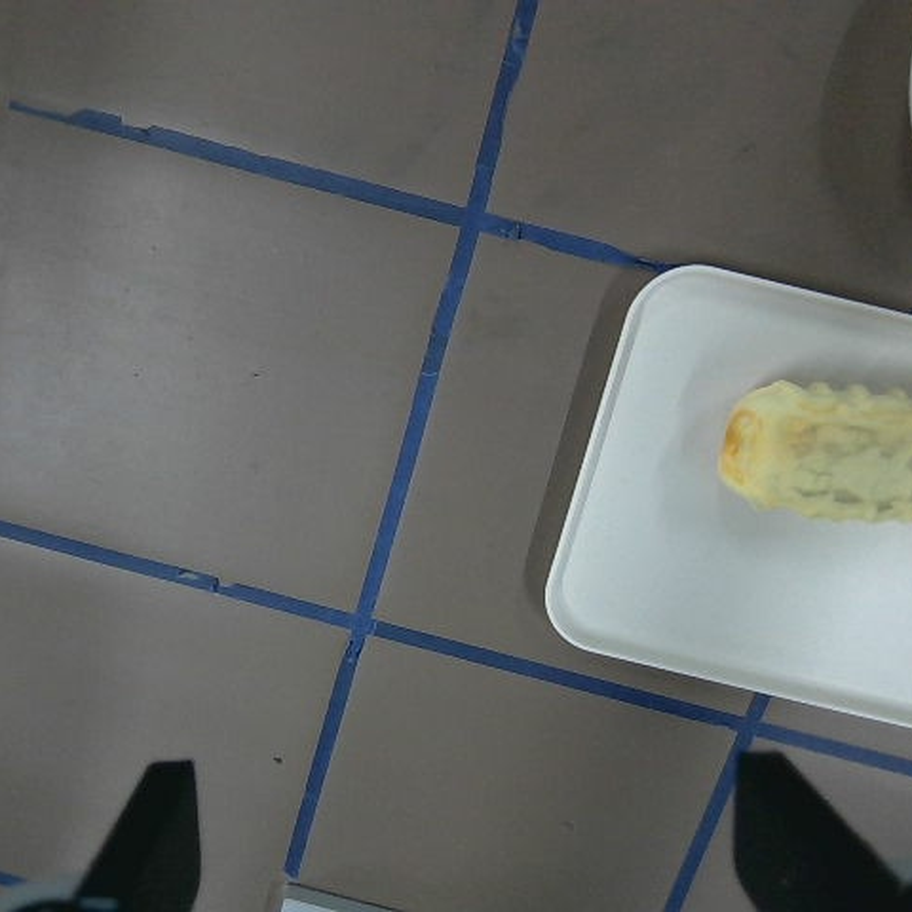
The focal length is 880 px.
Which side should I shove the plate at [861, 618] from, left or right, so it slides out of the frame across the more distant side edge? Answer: right
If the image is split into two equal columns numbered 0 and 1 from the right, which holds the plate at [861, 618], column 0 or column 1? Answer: column 0
